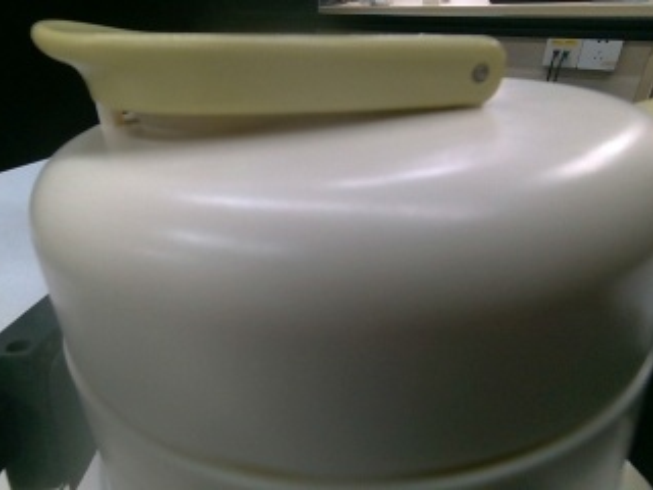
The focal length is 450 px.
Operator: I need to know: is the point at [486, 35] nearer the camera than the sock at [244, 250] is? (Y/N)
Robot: I don't see the sock anywhere in the frame.
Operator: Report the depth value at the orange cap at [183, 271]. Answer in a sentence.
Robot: There isn't an orange cap in this view.
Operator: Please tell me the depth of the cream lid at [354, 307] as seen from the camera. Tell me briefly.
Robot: Estimated at 4.4 centimeters.
